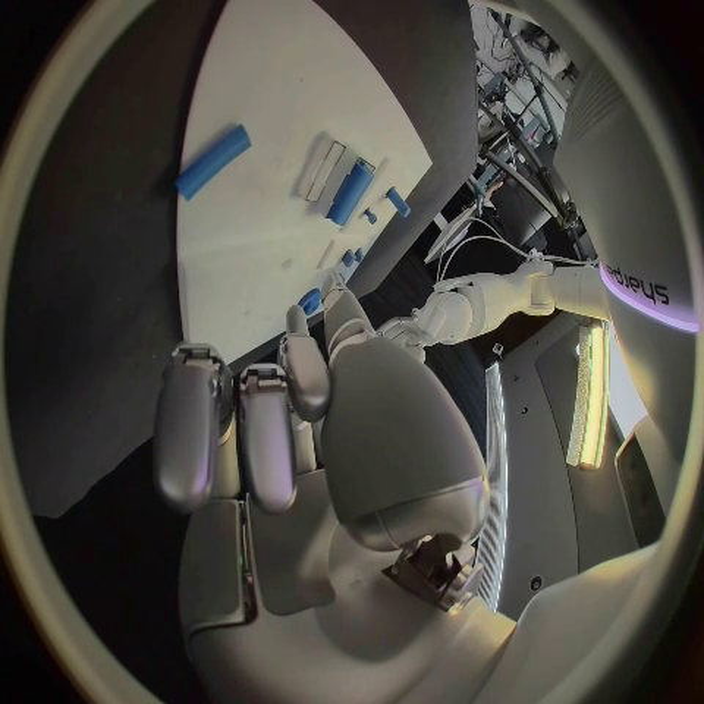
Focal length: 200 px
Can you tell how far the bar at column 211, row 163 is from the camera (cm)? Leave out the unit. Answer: 8.0
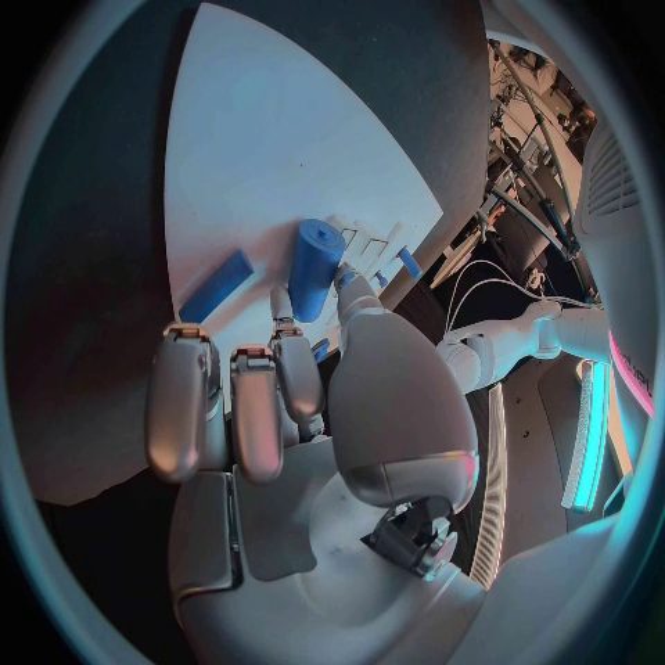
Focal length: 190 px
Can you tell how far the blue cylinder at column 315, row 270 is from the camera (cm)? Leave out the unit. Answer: 11.2
